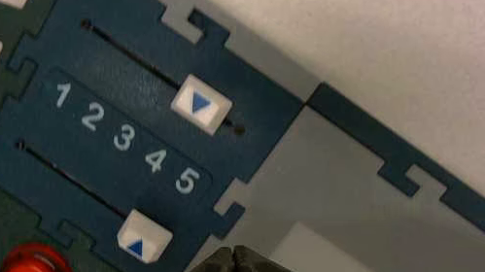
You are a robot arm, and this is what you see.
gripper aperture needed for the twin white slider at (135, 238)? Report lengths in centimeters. Around 1.9 centimeters.
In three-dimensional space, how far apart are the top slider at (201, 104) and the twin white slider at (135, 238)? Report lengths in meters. Around 0.055 meters.
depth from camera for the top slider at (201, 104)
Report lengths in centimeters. Around 14.1 centimeters.
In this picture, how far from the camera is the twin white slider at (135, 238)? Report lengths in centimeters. Around 15.3 centimeters.
